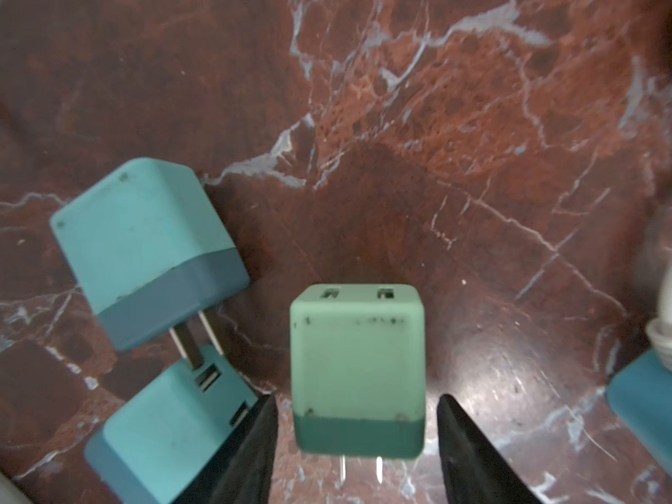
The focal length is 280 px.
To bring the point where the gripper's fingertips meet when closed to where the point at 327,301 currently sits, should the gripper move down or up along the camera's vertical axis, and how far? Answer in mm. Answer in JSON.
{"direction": "up", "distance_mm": 36}

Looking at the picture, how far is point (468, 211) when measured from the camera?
9.5 centimetres

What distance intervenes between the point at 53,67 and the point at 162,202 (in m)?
0.08

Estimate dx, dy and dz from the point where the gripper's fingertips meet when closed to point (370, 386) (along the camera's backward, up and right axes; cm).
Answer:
(1.4, 1.3, 0.2)

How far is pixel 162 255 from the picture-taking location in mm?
88

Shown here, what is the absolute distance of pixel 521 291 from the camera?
95mm

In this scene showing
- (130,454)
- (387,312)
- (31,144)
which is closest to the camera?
(387,312)

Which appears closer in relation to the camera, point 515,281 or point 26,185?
point 515,281

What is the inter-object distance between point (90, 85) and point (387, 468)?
0.591 ft

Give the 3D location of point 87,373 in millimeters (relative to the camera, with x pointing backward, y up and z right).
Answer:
(-133, -50, -108)

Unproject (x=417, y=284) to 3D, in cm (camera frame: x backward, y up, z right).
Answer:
(-10.1, -1.1, 3.0)

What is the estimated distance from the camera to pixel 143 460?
101mm

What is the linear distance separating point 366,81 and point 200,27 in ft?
0.20

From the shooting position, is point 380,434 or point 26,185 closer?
point 380,434

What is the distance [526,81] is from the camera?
86 millimetres

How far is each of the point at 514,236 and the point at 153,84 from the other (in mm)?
139

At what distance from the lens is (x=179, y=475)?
0.326ft

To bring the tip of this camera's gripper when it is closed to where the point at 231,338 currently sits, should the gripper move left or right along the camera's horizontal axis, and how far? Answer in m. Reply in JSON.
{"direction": "left", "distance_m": 0.049}

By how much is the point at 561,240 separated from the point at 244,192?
0.11m

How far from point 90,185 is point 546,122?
6.61 inches

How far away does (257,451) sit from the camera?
0.08 meters

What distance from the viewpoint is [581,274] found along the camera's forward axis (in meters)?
0.09

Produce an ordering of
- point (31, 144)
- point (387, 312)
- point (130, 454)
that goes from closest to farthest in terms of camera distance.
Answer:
point (387, 312) < point (130, 454) < point (31, 144)

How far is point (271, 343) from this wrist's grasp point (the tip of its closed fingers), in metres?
0.04

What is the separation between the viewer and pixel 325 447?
87mm

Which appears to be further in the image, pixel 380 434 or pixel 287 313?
pixel 287 313

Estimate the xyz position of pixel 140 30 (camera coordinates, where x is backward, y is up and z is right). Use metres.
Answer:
(-0.106, 0.074, -0.069)
